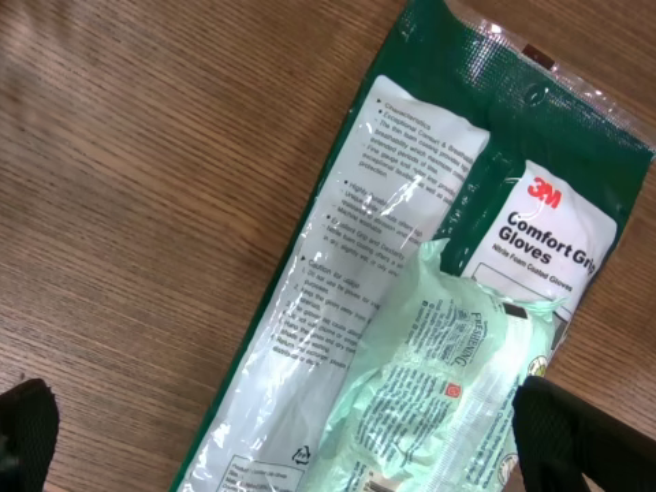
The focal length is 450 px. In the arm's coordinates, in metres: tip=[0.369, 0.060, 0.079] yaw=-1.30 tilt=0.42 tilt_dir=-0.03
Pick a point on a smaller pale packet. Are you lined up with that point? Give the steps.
Smaller pale packet: pixel (455, 342)
Where the gripper would land: (258, 315)
Error right in the picture ≈ 0.065 m
Error up in the picture ≈ -0.001 m
Picture right, in the arm's axes = (cos(yaw), sin(yaw)) = (cos(-1.30), sin(-1.30)) = (0.267, -0.964)
Picture up, in the arm's axes = (-sin(yaw), cos(yaw)) = (0.964, 0.267)
Move = error right × picture right + error up × picture up = 0.065 × (0.267, -0.964) + (-0.001) × (0.964, 0.267) = (0.016, -0.063) m
Target = tip + move = (0.369, 0.060) + (0.016, -0.063) = (0.385, -0.003) m
Distance to move = √(0.016² + (-0.063)²) = 0.065 m
Lined up (within 0.02 m)? 0.065 ≥ 0.02, so no
